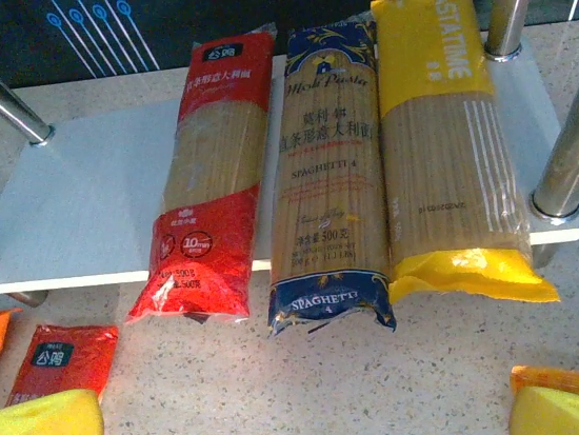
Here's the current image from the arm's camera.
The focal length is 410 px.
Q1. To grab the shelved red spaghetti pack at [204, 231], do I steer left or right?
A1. left

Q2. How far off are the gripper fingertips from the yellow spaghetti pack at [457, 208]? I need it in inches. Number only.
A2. 7.3

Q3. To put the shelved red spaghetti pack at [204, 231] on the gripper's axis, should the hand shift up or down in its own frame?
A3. down

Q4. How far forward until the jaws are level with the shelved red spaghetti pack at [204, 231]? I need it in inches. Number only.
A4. 7.4

